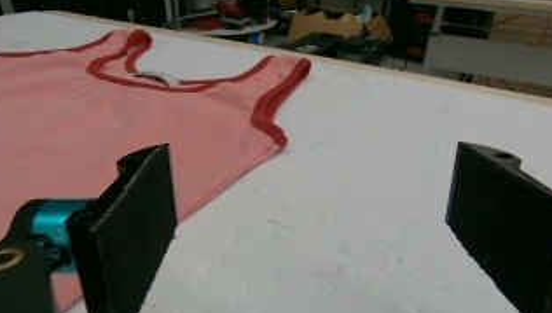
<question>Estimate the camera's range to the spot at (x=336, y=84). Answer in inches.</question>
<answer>Roughly 14.6 inches</answer>
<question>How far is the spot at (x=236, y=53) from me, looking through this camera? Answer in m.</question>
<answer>Roughly 0.450 metres</answer>
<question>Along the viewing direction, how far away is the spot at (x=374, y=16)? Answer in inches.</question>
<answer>Roughly 96.2 inches</answer>
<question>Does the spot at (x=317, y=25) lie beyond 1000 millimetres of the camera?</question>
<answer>Yes</answer>
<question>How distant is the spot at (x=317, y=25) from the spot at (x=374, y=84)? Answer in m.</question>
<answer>Roughly 2.072 metres</answer>
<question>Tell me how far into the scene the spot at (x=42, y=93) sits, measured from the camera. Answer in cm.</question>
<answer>Roughly 33.6 centimetres</answer>
